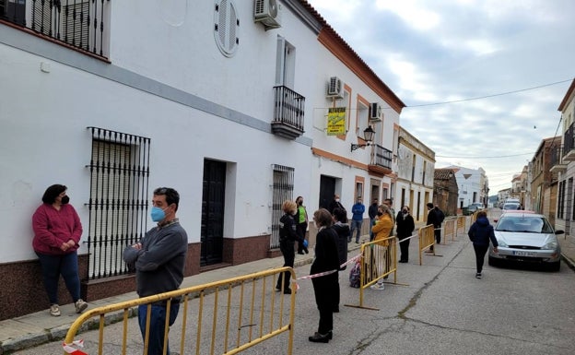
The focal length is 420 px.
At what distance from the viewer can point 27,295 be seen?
527 centimetres

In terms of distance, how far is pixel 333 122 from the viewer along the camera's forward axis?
44.3ft

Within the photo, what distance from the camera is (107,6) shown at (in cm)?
626

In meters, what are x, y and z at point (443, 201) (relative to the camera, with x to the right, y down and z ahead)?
(14.84, 2.28, 40.09)

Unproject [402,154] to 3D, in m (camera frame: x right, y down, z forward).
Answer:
(6.70, -1.35, 24.64)

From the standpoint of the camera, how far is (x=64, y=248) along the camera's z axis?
5250mm

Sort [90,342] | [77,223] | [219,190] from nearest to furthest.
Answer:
[90,342]
[77,223]
[219,190]

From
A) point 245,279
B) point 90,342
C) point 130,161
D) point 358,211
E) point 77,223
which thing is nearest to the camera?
point 245,279

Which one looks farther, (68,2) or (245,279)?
(68,2)

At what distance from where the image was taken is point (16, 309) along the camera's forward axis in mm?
5133

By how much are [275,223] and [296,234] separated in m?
3.88

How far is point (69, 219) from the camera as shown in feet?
18.0

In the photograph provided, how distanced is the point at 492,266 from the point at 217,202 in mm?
7388

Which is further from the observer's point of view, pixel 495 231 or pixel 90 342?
pixel 495 231

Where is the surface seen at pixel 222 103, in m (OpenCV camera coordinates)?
(-1.37, -1.56, 8.92)

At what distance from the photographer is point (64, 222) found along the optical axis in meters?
5.40

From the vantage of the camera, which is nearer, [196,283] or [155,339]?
[155,339]

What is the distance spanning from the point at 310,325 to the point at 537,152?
43.4m

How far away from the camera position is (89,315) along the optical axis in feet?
8.09

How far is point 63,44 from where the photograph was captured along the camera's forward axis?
5.58 meters

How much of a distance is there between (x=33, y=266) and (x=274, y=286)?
315cm

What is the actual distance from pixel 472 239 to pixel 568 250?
773 centimetres

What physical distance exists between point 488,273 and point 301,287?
502cm
